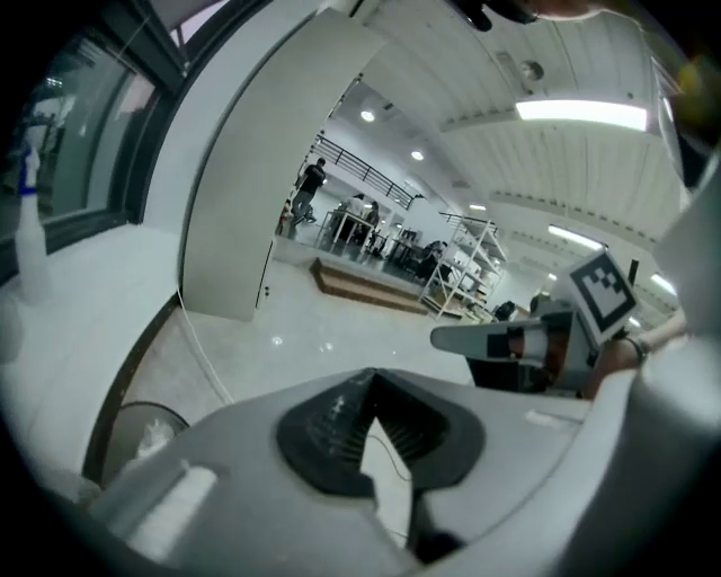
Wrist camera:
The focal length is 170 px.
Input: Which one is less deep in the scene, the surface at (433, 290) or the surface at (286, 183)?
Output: The surface at (286, 183).
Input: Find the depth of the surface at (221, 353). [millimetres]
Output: 556mm.
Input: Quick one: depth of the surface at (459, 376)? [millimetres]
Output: 1214mm.
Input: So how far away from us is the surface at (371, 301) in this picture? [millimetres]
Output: 1925mm.
